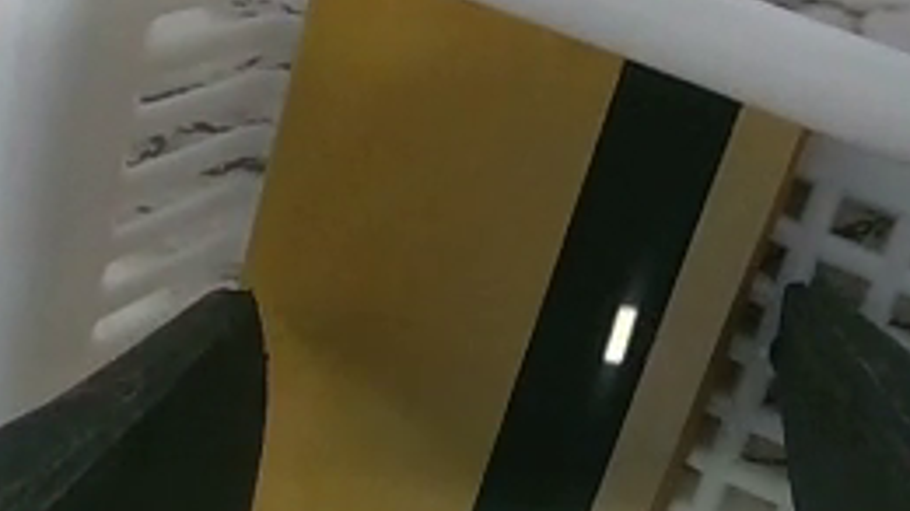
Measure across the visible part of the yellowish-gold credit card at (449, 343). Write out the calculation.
True size ≈ 5.4 cm
Edge pixels: (246, 267), (685, 432)
Size in the image = √((685 − 246)² + (432 − 267)²) = 469 px
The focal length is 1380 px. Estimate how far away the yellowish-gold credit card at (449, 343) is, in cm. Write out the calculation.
Distance from the camera = focal length × true size ÷ size in the image = 1380 × 5.4 ÷ 469 = 15.9 cm
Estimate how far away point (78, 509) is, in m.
0.091
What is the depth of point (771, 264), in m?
0.156
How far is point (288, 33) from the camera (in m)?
0.166
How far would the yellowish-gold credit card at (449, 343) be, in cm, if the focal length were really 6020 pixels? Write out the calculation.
Distance from the camera = focal length × true size ÷ size in the image = 6020 × 5.4 ÷ 469 = 69.3 cm
